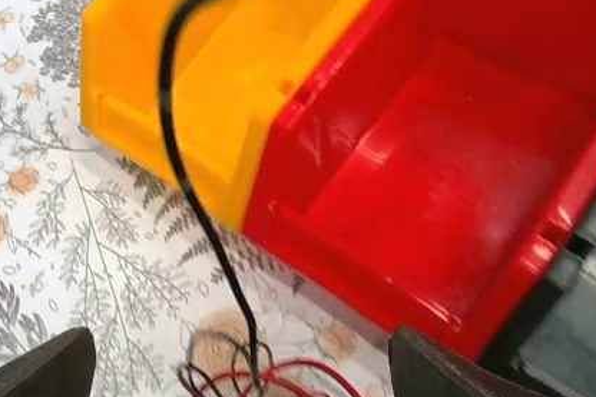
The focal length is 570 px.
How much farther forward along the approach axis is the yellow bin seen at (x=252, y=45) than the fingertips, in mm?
246 mm

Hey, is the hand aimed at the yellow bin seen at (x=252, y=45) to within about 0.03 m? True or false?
False

